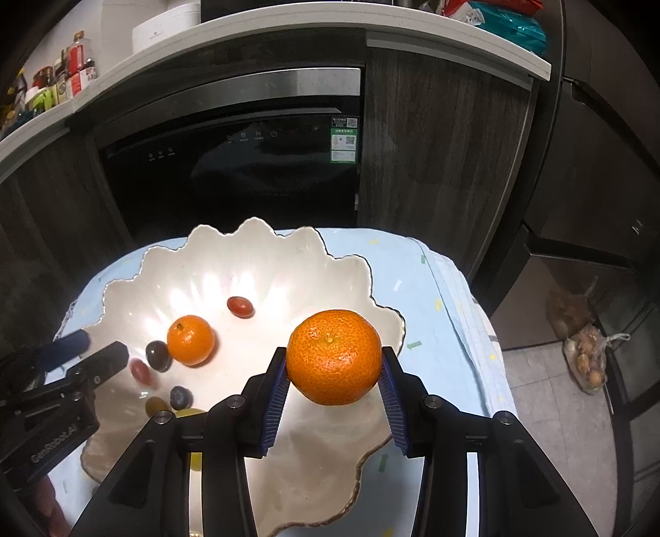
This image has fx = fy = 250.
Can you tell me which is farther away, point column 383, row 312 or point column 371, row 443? Point column 383, row 312
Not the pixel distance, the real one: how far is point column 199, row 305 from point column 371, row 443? 0.214 m
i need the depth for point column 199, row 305 0.242 m
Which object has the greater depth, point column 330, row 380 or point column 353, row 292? Point column 353, row 292
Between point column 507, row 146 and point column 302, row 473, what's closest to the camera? Point column 302, row 473
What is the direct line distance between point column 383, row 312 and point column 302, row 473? 0.127 m
